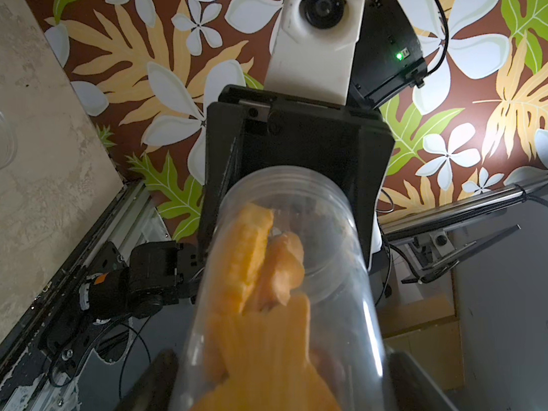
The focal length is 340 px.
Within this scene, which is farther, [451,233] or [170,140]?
[451,233]

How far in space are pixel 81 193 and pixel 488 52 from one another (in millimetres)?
793

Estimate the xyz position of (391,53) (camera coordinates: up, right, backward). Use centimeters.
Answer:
(10.1, 8.3, -23.0)

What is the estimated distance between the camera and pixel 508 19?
614 millimetres

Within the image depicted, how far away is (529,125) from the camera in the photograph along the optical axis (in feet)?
2.333

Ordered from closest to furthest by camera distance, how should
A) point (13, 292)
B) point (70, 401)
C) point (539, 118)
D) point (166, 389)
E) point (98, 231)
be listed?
point (166, 389) → point (13, 292) → point (70, 401) → point (98, 231) → point (539, 118)

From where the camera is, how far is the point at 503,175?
76.6 centimetres

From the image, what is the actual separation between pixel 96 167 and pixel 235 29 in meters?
0.352

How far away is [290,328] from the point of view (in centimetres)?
7.8

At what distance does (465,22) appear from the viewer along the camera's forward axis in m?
0.616

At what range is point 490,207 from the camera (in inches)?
30.30

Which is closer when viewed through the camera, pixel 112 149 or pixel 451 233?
pixel 112 149

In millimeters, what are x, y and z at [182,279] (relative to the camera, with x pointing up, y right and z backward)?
(-92, -124, -470)

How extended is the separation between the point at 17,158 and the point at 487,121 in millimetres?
847

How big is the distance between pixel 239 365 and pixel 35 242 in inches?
19.33

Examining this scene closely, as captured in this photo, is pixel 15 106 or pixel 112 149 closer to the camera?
pixel 15 106

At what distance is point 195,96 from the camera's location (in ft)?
2.241

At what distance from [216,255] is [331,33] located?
0.386ft

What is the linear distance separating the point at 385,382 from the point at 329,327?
0.64 inches

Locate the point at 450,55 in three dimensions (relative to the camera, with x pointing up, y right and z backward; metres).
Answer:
(0.280, 0.352, -0.642)

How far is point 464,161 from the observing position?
74.9cm

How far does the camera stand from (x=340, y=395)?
70 millimetres

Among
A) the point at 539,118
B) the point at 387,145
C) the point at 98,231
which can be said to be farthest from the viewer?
the point at 539,118
